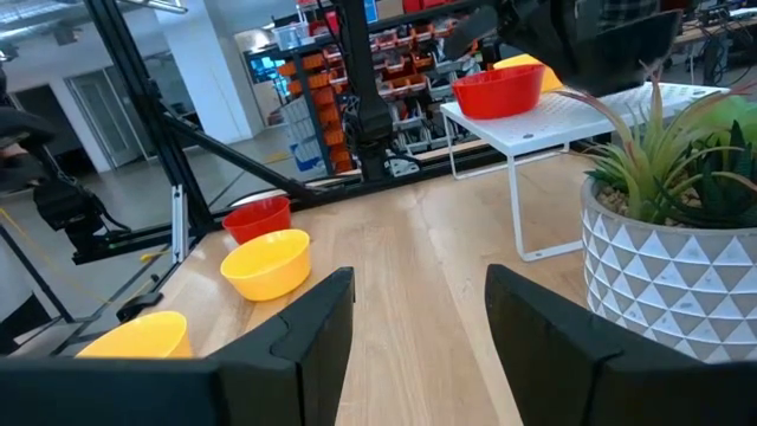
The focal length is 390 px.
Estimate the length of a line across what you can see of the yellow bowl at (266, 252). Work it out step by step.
Physical size ≈ 9.8 cm
Opposite edges: (232, 283), (308, 249)
Apparent size = √((308 − 232)² + (283 − 249)²) = 83 px
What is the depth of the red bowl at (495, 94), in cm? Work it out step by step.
Physical size ≈ 10.0 cm
Opposite edges: (459, 101), (540, 85)
Apparent size = √((540 − 459)² + (101 − 85)²) = 83 px
Depth = focal length × physical size ÷ apparent size = 390 × 10.0 ÷ 83 = 47.0 cm
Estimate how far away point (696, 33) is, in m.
1.93
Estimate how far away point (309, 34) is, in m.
2.50
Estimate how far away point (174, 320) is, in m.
0.41
